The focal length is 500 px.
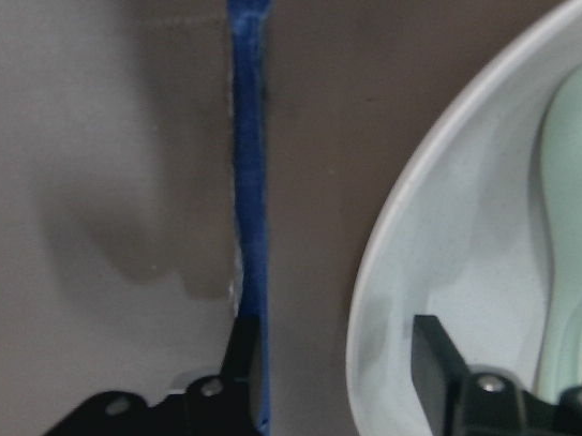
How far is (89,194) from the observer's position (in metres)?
0.128

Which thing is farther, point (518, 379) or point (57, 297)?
point (518, 379)

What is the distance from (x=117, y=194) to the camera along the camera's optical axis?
13.0 centimetres

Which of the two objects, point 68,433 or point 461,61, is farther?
point 461,61

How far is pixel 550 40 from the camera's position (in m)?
0.120

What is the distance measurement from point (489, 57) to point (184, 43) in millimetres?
79

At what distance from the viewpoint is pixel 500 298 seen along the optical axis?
16.7cm

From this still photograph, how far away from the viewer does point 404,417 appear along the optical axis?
17.3 centimetres

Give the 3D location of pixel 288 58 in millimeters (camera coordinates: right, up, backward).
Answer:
(-1, 39, -122)

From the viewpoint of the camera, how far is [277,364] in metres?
0.167

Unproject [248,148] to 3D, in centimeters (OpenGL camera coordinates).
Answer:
(-1.1, 1.8, -13.0)

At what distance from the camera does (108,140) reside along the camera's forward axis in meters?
0.123

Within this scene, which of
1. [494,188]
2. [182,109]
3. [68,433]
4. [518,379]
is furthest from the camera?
[518,379]

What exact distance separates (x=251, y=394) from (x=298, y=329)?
0.137 feet

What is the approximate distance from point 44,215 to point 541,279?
5.96 inches

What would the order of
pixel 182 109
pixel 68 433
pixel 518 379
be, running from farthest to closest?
pixel 518 379 → pixel 182 109 → pixel 68 433

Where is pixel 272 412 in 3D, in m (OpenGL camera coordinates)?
(-0.006, -0.069, -0.177)

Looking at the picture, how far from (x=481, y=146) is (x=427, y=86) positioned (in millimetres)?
23

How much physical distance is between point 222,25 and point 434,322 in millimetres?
97

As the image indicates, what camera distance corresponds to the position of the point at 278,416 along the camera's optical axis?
0.585 ft

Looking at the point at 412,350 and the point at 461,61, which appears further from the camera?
the point at 412,350

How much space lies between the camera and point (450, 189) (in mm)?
142

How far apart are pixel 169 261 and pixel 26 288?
0.038 meters
